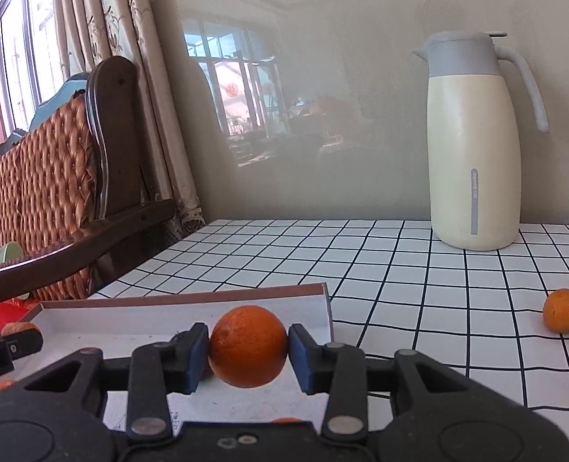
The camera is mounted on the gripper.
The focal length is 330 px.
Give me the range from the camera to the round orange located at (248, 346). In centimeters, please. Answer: That's 12.1 cm.
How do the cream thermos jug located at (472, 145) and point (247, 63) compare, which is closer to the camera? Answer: The cream thermos jug located at (472, 145) is nearer.
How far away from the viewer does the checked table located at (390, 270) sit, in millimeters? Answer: Around 369 mm.
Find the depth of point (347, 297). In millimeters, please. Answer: 331 mm.
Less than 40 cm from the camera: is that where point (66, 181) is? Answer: no
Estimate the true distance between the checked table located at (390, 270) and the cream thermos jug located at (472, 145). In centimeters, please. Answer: About 17.6 cm apart.
